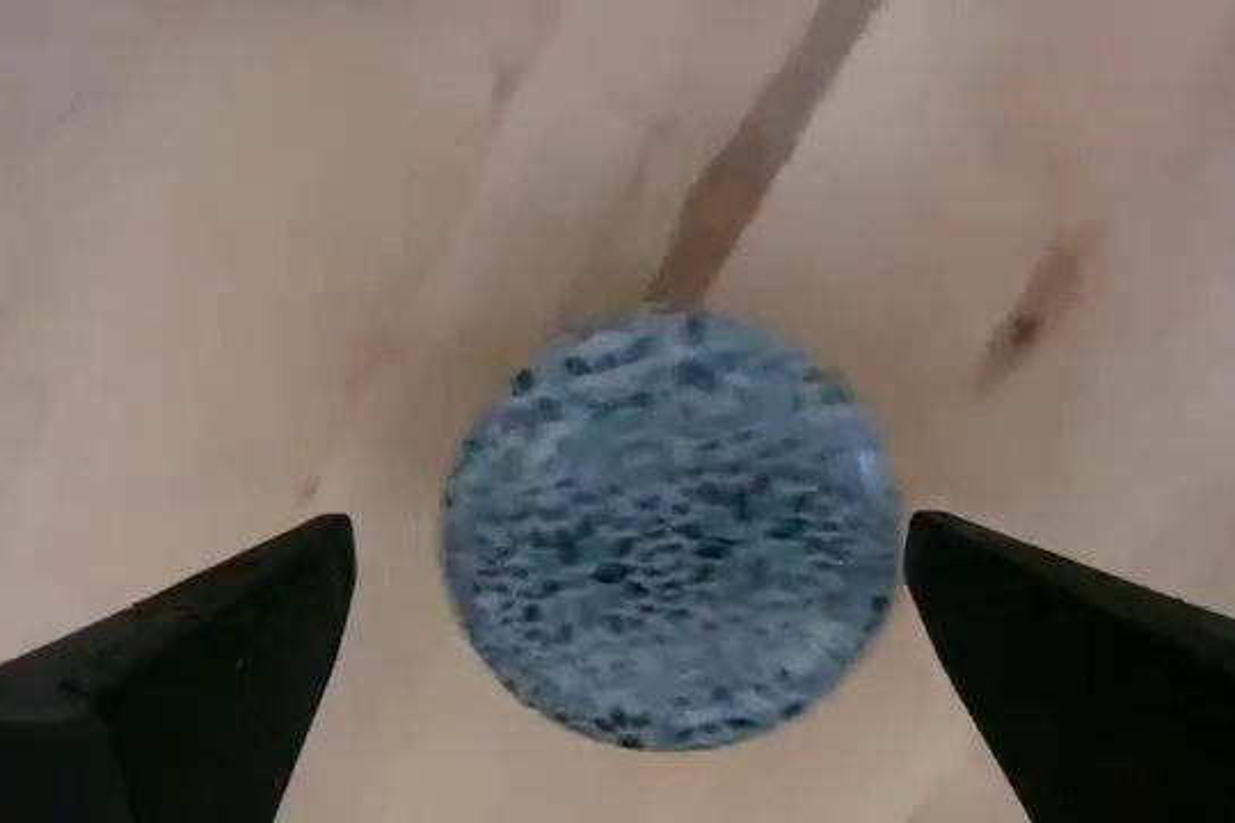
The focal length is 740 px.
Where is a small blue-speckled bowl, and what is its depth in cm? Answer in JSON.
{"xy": [668, 531], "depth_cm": 9.4}
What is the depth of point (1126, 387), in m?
0.128
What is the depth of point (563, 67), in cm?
12.1
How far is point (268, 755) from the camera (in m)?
0.081
